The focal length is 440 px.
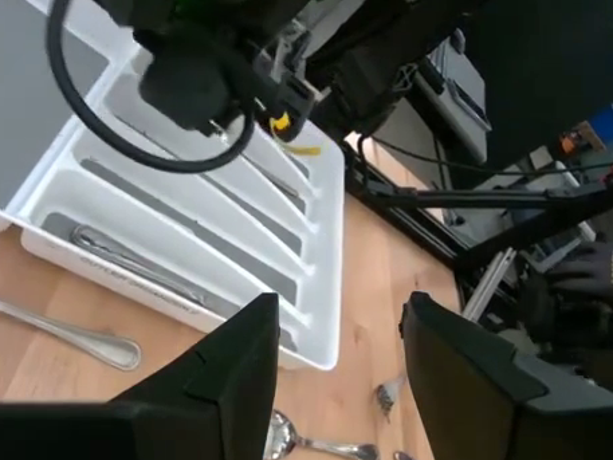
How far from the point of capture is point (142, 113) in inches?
14.71

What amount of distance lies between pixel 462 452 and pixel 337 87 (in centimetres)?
50.7

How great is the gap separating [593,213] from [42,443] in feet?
2.434

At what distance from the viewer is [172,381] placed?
2.42 inches

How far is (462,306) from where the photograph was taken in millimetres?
717

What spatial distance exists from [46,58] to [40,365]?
0.815ft

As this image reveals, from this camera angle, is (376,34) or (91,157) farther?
(376,34)

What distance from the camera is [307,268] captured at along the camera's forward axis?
0.462 m

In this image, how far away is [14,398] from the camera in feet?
0.807

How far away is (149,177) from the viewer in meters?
0.363

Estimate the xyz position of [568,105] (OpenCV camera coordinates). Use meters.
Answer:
(1.638, -0.780, 2.700)

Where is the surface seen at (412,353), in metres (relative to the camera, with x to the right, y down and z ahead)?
(0.026, 0.030, 0.105)

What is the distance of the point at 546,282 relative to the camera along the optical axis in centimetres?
82.9

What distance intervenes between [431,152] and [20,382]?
852mm

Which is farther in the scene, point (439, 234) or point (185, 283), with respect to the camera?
point (439, 234)

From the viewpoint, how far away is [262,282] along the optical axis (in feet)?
1.256

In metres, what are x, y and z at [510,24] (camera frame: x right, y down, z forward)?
(1.535, -1.544, 3.255)

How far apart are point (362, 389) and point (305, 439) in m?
0.104

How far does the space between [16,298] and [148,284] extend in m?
0.078

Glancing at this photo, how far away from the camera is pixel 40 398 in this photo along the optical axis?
0.255 m

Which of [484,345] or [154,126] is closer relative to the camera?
[484,345]

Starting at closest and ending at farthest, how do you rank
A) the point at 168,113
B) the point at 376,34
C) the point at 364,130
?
1. the point at 168,113
2. the point at 376,34
3. the point at 364,130

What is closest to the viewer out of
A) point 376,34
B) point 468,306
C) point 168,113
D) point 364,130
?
point 168,113
